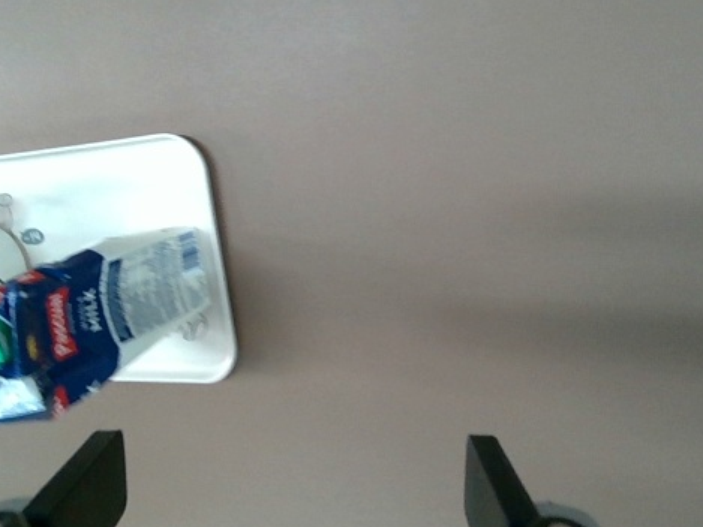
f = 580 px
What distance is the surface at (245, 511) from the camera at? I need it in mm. 555 millimetres
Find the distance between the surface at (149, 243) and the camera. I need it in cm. 44.1 centimetres
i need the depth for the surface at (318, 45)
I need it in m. 0.423 metres
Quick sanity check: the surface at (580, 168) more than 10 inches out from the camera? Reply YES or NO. YES
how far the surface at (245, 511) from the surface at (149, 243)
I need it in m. 0.281 metres
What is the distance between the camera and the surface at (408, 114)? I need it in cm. 41.8 centimetres
